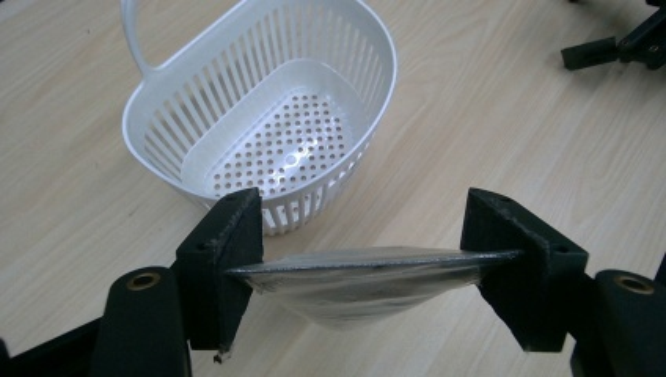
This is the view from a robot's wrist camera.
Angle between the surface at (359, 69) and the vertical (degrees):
4
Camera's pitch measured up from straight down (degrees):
21
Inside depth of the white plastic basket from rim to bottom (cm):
9.9
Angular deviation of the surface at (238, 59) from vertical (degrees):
2
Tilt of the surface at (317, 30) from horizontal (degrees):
85
